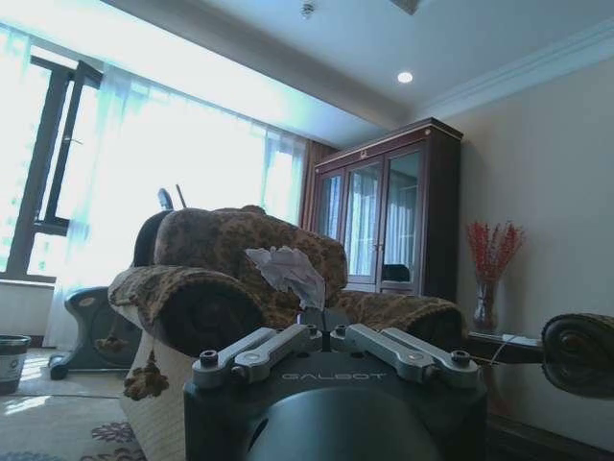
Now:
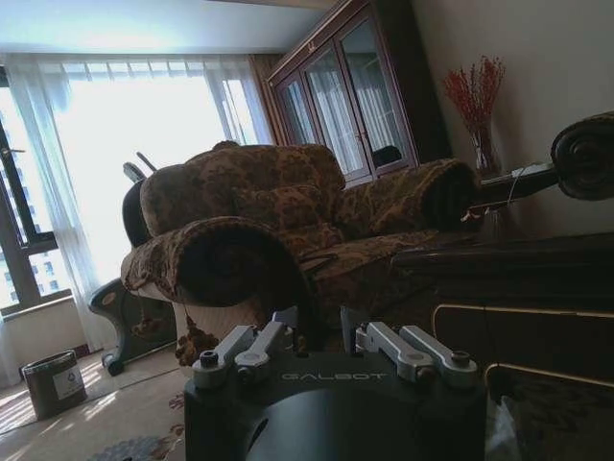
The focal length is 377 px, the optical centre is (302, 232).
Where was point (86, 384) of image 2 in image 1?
[23, 377]
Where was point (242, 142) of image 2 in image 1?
[270, 211]
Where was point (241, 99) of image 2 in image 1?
[286, 172]
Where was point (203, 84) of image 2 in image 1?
[259, 147]
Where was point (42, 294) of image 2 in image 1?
[29, 271]
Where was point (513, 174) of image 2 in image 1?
[504, 337]
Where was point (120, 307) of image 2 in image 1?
[93, 314]
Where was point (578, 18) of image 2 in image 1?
[599, 222]
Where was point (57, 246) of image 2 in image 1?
[65, 234]
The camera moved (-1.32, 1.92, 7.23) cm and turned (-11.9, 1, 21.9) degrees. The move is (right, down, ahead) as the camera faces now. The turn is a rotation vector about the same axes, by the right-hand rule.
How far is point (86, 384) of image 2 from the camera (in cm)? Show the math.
In image 1: (23, 377)
Lens distortion: small
Corrected for the turn = (23, 377) rotated by (11.9, -1, -21.9) degrees = (91, 382)
Parallax in x = 91 - 86 = 5 px, too small to triangulate
Depth ≈ 211.5 cm
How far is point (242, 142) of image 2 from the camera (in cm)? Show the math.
In image 1: (270, 211)
Lens distortion: small
Corrected for the turn = (270, 211) rotated by (11.9, -1, -21.9) degrees = (242, 148)
Parallax in y = 148 - 142 = 6 px, too small to triangulate
Depth ≈ 369.0 cm
